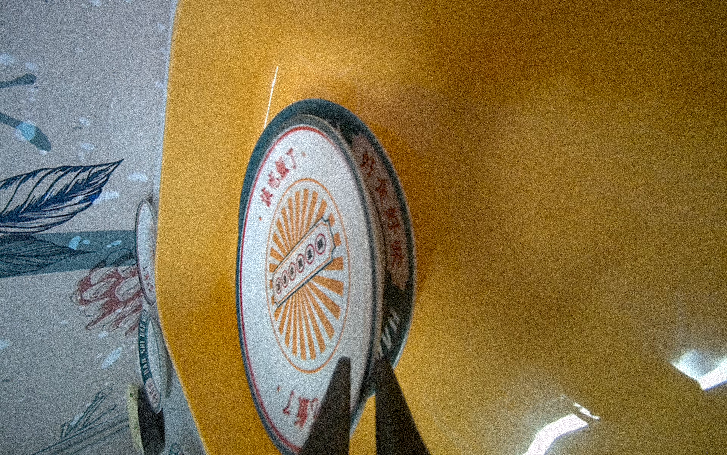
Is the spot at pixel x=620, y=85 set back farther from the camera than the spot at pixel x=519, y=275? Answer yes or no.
no
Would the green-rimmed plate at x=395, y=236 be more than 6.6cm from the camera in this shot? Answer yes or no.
yes
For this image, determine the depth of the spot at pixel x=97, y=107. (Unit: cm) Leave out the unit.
39.5
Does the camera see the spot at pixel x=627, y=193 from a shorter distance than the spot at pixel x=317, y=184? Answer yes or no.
yes
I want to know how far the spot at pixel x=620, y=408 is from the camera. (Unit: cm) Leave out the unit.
8.9
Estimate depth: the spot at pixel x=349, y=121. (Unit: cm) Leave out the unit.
12.8
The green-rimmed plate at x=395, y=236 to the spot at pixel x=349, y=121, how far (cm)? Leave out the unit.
5.9
